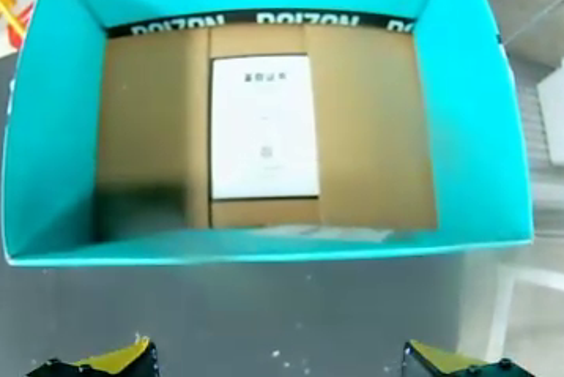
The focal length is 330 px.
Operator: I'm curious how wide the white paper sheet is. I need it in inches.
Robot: approx. 4.5 inches
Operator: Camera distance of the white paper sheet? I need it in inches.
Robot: approx. 13.6 inches
